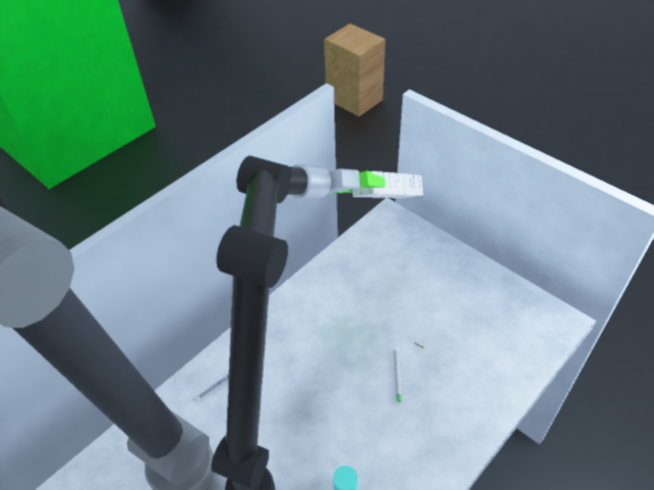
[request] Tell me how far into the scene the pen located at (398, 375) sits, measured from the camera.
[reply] Approx. 107.7 centimeters
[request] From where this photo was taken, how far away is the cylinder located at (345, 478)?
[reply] Approx. 93.3 centimeters
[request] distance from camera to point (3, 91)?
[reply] Approx. 202.9 centimeters
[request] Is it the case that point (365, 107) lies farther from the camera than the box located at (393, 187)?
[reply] Yes
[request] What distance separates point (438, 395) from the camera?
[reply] Approx. 105.9 centimeters
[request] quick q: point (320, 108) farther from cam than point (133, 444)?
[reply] Yes
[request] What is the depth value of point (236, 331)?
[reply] Approx. 72.8 centimeters
